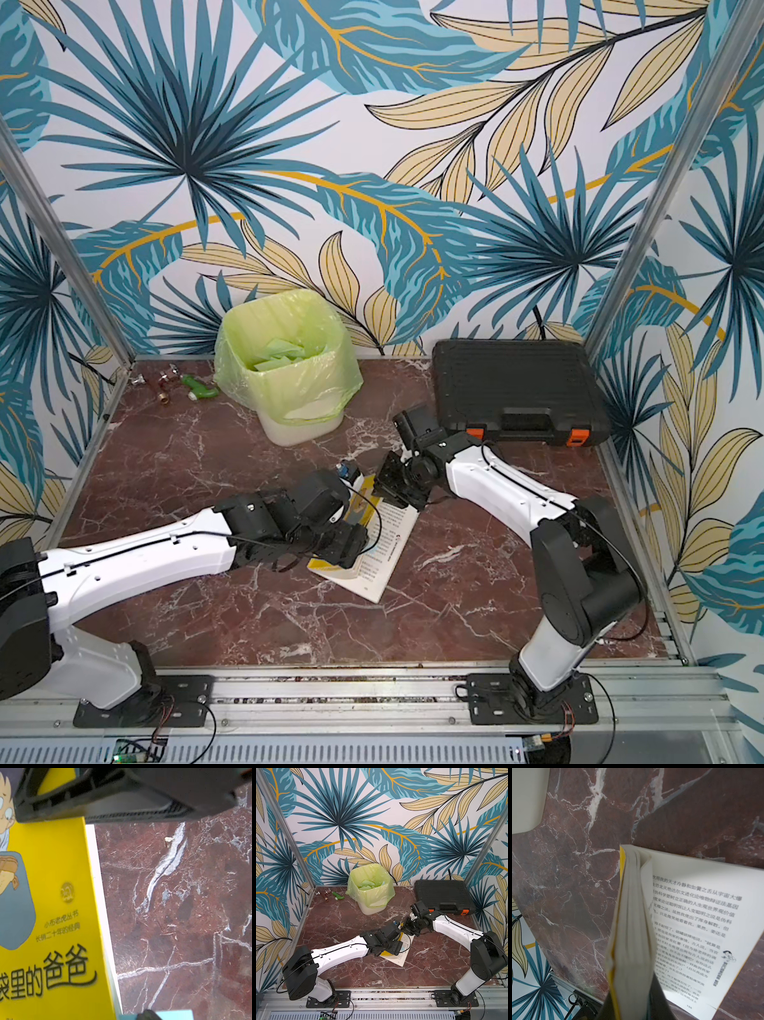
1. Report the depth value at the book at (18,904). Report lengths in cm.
11.6
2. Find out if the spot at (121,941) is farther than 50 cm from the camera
no
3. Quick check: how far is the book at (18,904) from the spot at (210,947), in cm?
22.4
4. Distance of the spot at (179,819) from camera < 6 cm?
no
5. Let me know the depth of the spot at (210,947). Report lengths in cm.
28.6
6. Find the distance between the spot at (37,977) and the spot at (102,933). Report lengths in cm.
4.4
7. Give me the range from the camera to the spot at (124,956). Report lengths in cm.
23.8
